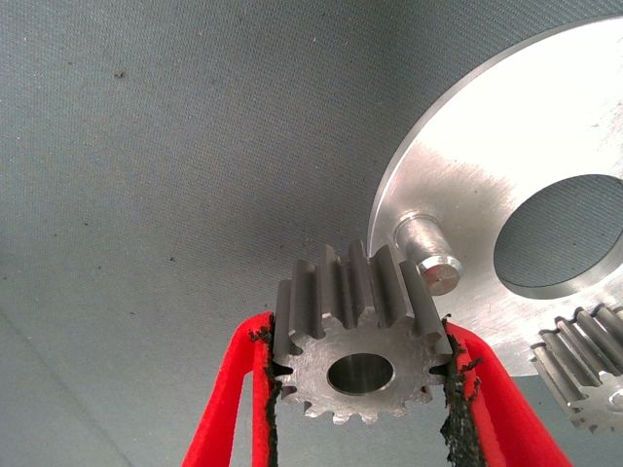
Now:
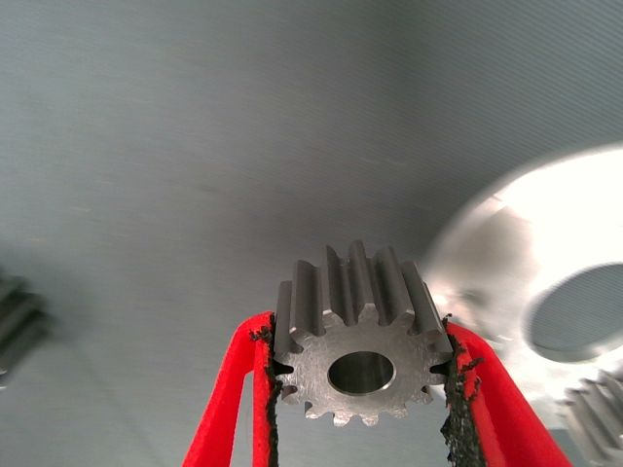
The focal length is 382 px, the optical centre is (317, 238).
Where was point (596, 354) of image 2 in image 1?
[574, 290]
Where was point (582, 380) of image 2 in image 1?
[558, 320]
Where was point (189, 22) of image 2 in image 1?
out of view
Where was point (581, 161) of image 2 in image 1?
[562, 43]
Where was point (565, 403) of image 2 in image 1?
[539, 346]
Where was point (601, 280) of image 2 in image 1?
[580, 202]
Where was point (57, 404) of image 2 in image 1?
out of view
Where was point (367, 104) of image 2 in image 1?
out of view
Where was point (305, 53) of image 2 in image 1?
out of view
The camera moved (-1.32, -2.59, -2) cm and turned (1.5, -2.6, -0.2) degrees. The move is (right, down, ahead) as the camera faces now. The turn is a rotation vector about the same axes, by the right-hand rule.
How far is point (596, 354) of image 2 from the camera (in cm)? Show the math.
In image 1: (574, 290)
Lens distortion: small
Without the rotation = (574, 290) rotated by (-1.5, 2.6, 0.2) degrees = (601, 303)
Shift in y = 303 - 354 = -51 px
Pixels from centre = 303 - 238 = 65 px
Depth = (focal length * move down - pixels from centre * move ahead) / shift = (382 * (-2.59) - 65 * (-2)) / (-51) = (-989.38 - (-130)) / (-51) = -859.38 / (-51) = 16.9 cm
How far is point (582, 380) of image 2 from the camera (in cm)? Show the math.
In image 1: (558, 320)
Lens distortion: small
Without the rotation = (558, 320) rotated by (-1.5, 2.6, 0.2) degrees = (584, 334)
Shift in y = 334 - 380 = -46 px
Pixels from centre = 334 - 238 = 96 px
Depth = (focal length * move down - pixels from centre * move ahead) / shift = (382 * (-2.59) - 96 * (-2)) / (-46) = (-989.38 - (-192)) / (-46) = -797.38 / (-46) = 17.3 cm
